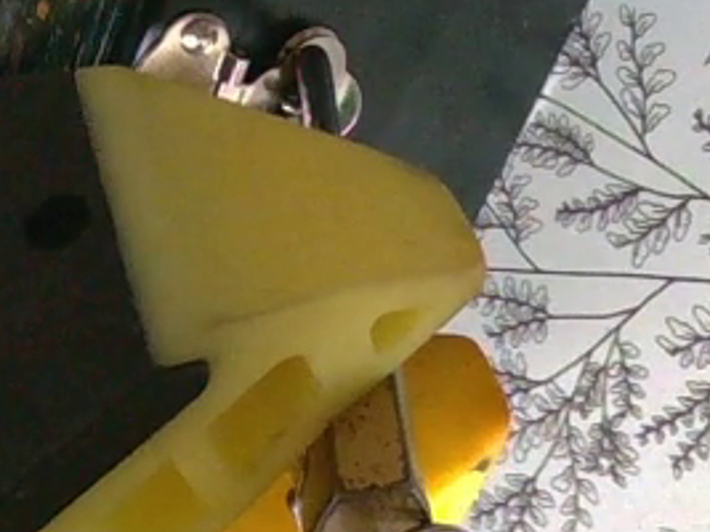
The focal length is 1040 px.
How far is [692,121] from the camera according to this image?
0.550 feet

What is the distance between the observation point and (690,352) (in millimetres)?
168

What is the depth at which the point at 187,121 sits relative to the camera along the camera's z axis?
0.094 meters

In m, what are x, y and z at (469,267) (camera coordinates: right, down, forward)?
(0.011, 0.000, 0.100)

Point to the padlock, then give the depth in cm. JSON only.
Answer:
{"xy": [362, 466], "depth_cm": 9.8}

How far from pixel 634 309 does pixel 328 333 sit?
0.330 ft

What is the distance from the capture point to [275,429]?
92 millimetres

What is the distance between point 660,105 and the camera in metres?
0.172

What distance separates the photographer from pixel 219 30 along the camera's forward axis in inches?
5.14

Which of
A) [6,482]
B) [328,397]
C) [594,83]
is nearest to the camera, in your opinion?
[6,482]

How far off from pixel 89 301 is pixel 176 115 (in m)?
0.022

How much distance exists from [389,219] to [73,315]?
1.25 inches

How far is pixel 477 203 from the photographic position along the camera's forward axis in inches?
7.48

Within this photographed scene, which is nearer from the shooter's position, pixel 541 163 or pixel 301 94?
pixel 301 94

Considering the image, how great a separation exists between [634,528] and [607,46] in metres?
0.082

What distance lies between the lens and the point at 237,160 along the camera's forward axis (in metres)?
0.093

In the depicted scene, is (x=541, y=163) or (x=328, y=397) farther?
(x=541, y=163)

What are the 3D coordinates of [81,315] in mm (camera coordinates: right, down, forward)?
(-21, 4, 79)
